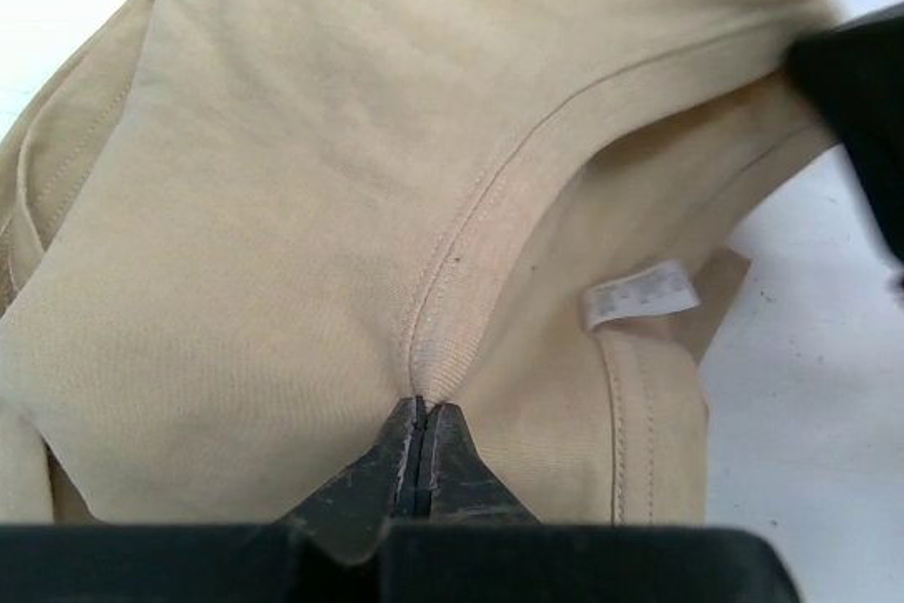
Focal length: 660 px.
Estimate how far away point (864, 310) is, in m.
0.255
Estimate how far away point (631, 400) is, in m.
0.211
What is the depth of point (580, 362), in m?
0.210
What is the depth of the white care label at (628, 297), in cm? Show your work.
Real size ≈ 3.7 cm
Endpoints: (586, 308), (691, 281)
Apparent size = √((691 - 586)² + (308 - 281)²) = 108 px
Distance = focal length · real size / apparent size = 660 · 3.7 / 108 = 22.6 cm
